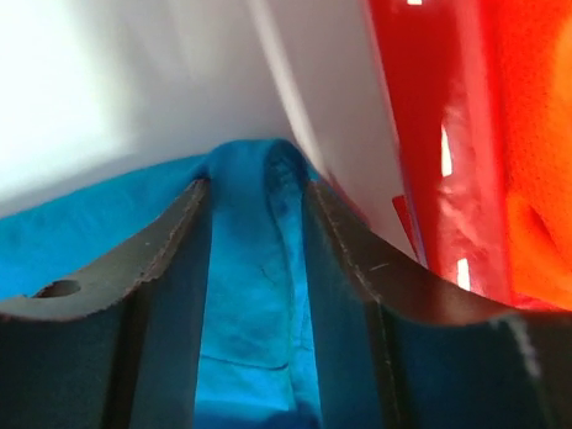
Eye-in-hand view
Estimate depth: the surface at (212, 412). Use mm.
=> 183
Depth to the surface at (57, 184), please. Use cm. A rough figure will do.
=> 15
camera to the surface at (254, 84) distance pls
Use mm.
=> 137
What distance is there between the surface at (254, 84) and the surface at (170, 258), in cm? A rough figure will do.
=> 7
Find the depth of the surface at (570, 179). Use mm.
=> 108
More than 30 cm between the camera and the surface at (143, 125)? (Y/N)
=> N
